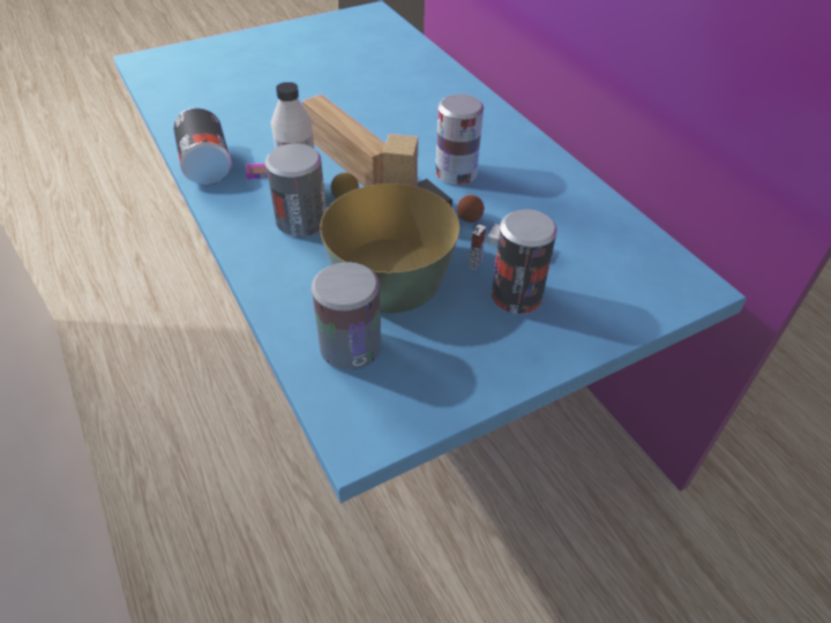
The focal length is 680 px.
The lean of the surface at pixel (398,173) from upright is 0°.
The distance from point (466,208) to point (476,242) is 94 millimeters.
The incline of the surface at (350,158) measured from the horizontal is 90°.
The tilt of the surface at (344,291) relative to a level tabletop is 0°.
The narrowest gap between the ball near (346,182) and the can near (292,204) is 24 millimeters.
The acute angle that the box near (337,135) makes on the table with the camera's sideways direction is 52°.
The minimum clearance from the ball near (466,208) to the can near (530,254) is 115 millimeters.
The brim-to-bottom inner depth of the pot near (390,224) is 81 millimeters.
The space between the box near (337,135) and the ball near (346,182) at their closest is 17 millimeters.
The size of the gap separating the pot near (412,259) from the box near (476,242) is 25 millimeters.
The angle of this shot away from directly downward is 43°.
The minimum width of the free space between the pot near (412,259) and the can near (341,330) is 11 millimeters.
